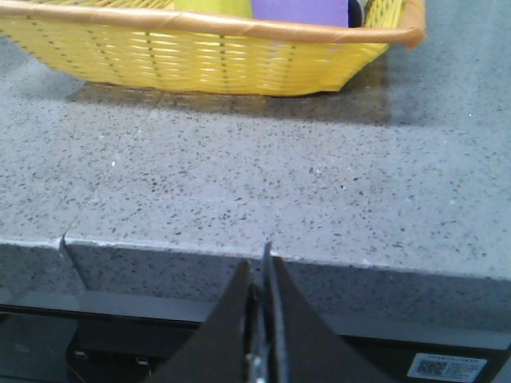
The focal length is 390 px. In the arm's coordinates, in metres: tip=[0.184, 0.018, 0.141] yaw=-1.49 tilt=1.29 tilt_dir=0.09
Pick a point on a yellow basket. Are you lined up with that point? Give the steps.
Yellow basket: at (128, 43)
Spot straight below the gripper: (268, 355)
Error right in the picture ≈ -0.078 m
Error up in the picture ≈ 0.172 m
Picture right, in the arm's axes = (cos(yaw), sin(yaw)) = (cos(-1.49), sin(-1.49)) = (0.081, -0.997)
Picture up, in the arm's axes = (-sin(yaw), cos(yaw)) = (0.997, 0.081)
Move = error right * picture right + error up * picture up = -0.078 * (0.081, -0.997) + 0.172 * (0.997, 0.081) = (0.165, 0.092) m
Target = tip + move = (0.184, 0.018) + (0.165, 0.092) = (0.349, 0.110) m
Length of the move = sqrt(0.165^2 + 0.092^2) = 0.189 m
Lined up (within 0.02 m)? 0.189 >= 0.02, so no
